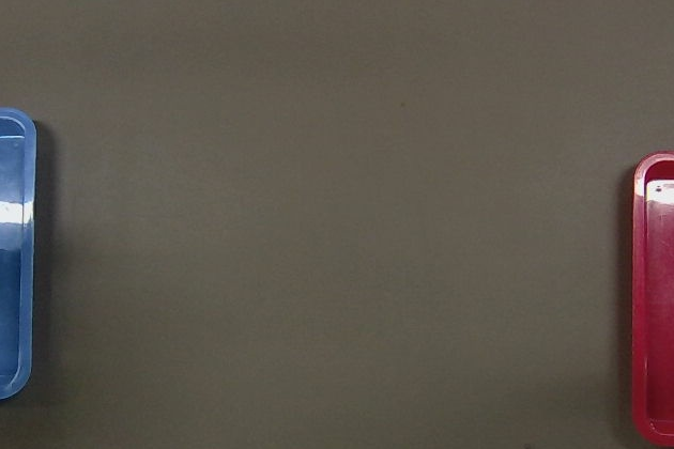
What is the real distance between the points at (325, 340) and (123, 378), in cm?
23.6
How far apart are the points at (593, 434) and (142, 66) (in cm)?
68.8
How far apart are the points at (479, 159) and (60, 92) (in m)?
0.509
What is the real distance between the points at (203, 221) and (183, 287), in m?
0.081
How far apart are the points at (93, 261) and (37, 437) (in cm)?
20.8
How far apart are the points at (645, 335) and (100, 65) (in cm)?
71.5
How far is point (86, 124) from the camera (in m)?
0.876
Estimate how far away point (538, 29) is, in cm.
88.6
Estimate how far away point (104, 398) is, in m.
0.841
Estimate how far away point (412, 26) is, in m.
0.888
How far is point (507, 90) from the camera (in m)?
0.882
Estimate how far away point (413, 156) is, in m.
0.876
